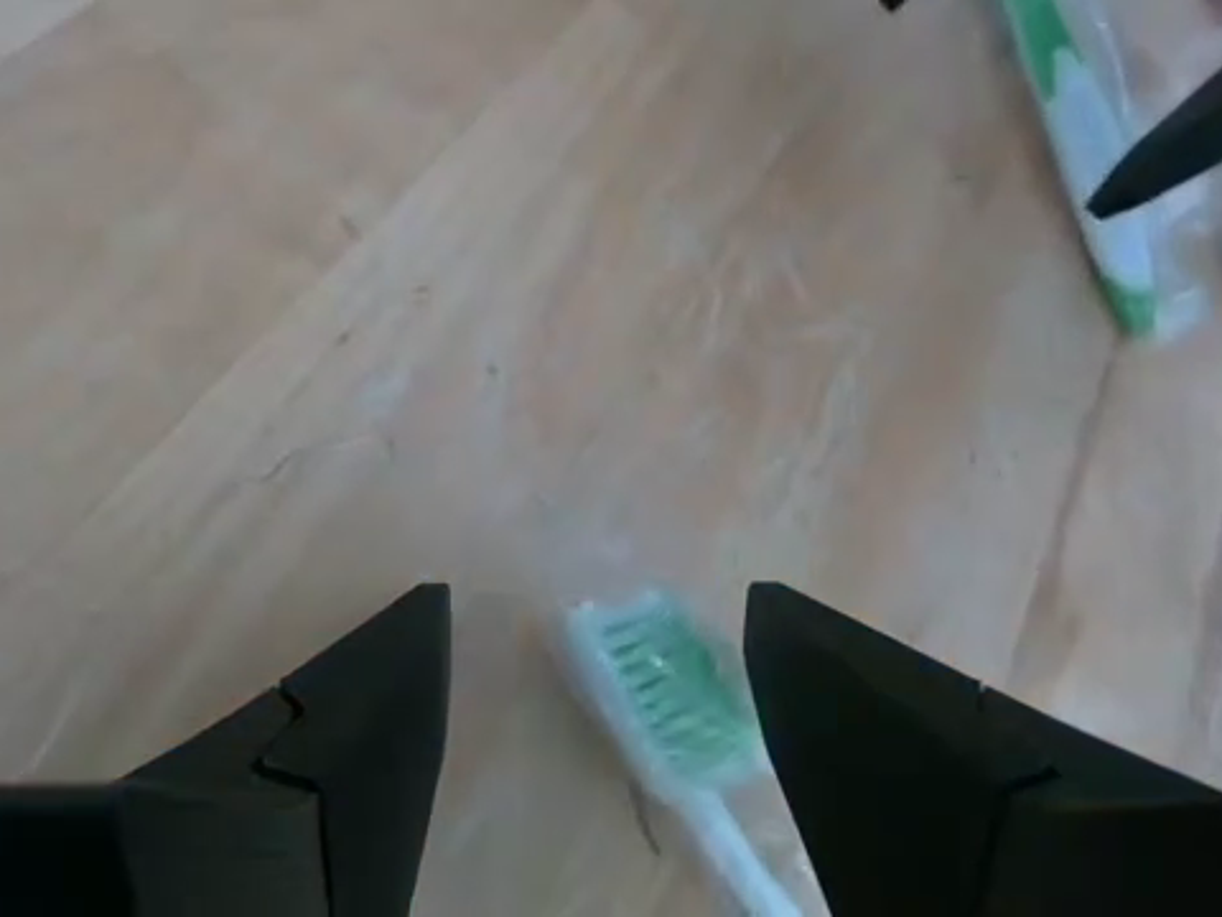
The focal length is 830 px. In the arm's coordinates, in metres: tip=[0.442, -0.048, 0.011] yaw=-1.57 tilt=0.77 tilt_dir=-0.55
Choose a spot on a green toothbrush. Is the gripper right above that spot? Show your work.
Green toothbrush: at (673, 714)
Going straight down, the gripper lands at: (573, 615)
Gap right in the picture ~ 0.014 m
Gap up in the picture ~ -0.013 m
Picture right, in the arm's axes = (cos(yaw), sin(yaw)) = (cos(-1.57), sin(-1.57)) = (0.001, -1.000)
Picture up, in the arm's axes = (-sin(yaw), cos(yaw)) = (1.000, 0.001)
Move = gap right * picture right + gap up * picture up = 0.014 * (0.001, -1.000) + (-0.013) * (1.000, 0.001) = (-0.013, -0.014) m
Target = tip + move = (0.442, -0.048) + (-0.013, -0.014) = (0.429, -0.062) m
Distance to move = sqrt((-0.013)**2 + (-0.014)**2) = 0.019 m
Lined up (within 0.02 m)? 0.019 < 0.02, so yes
